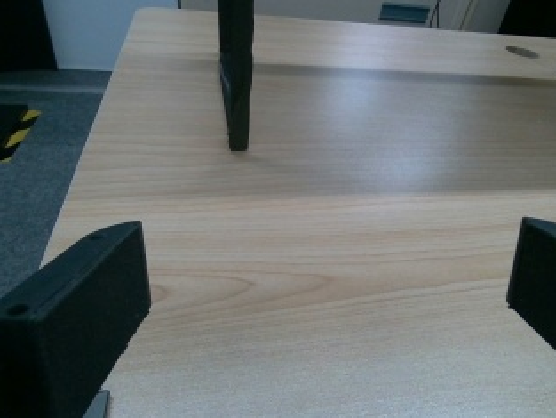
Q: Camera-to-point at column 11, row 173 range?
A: 1216 millimeters
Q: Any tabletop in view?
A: yes
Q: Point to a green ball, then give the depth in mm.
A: I can't answer that: there isn't a green ball in the photo.
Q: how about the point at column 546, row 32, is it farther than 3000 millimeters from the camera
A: no
